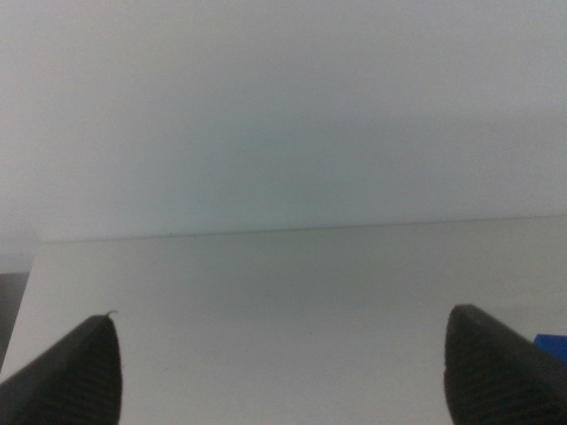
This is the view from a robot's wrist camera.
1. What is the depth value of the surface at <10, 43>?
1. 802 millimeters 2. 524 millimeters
2
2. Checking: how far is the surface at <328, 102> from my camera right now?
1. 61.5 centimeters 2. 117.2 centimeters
1
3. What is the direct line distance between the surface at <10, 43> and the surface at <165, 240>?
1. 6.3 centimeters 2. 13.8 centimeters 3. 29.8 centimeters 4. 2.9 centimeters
3
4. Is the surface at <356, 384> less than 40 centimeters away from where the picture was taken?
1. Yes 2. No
2
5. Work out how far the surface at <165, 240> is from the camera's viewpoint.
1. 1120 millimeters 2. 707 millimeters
2
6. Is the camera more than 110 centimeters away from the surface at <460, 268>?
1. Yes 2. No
2
